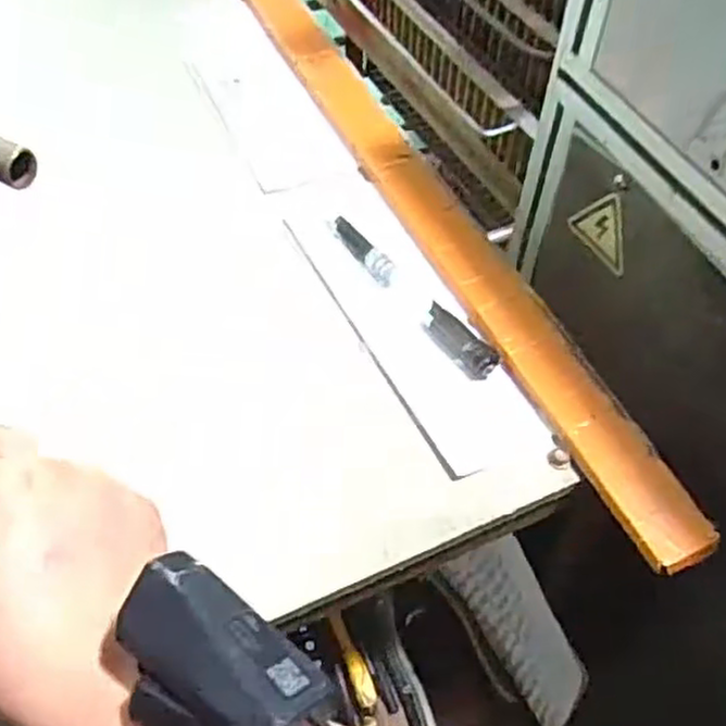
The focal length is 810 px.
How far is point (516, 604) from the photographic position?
552 millimetres

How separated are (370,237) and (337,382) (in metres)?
0.097

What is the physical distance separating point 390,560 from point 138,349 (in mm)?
179

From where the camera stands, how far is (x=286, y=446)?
40.6cm

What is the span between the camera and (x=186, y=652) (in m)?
0.243

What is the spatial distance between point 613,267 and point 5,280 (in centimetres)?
33.8

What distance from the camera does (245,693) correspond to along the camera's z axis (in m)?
0.230

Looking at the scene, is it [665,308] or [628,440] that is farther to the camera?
[665,308]

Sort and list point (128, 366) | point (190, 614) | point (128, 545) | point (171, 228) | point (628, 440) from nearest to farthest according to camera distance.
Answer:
point (190, 614) → point (128, 545) → point (628, 440) → point (128, 366) → point (171, 228)

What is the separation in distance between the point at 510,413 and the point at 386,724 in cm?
24.8

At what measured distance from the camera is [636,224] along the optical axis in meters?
0.443

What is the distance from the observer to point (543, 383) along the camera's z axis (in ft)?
1.317

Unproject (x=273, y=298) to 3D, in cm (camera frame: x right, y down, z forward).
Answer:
(-5.1, -3.6, 46.0)

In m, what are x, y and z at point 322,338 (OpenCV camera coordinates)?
(-0.022, -0.013, 0.443)

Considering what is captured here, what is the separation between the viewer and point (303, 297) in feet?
1.505

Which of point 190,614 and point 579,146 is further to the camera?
point 579,146

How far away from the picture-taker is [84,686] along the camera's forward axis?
10.64 inches

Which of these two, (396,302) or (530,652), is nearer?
(396,302)

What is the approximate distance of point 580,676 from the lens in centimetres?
48.0

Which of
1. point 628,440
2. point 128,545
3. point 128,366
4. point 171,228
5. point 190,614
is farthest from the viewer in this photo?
point 171,228

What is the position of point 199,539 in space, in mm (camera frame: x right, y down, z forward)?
(-76, 83, 374)

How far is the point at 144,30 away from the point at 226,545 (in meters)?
0.511

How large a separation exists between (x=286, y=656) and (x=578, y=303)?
34.4 centimetres
